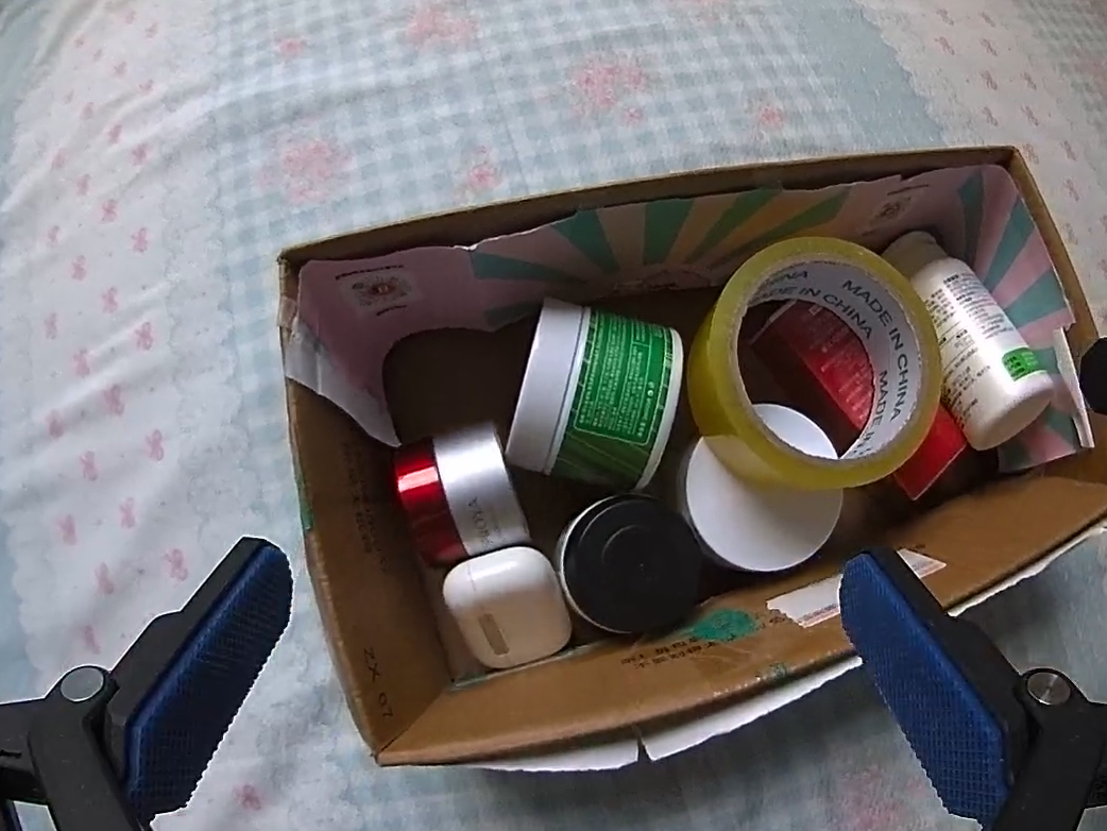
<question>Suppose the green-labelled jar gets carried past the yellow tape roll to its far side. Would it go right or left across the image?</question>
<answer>Right.</answer>
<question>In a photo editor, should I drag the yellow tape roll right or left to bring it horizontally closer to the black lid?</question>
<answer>Left.</answer>
